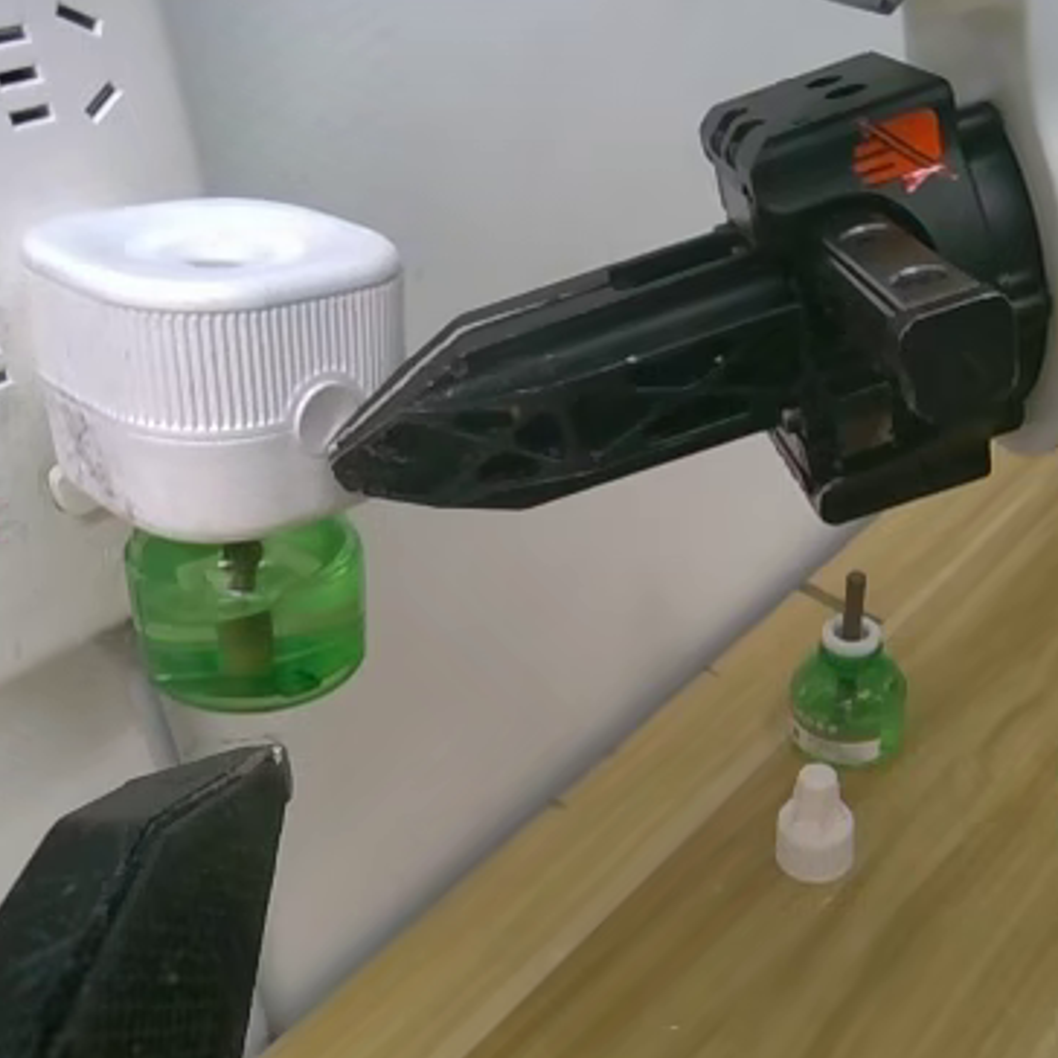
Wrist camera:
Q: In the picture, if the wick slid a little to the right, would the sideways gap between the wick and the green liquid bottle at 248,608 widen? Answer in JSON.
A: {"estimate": "yes"}
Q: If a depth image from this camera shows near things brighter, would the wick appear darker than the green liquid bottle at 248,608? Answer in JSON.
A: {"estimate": "yes"}
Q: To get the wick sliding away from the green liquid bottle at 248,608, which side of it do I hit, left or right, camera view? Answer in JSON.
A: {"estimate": "left"}
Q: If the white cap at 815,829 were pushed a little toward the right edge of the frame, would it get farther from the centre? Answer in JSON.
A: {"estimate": "yes"}
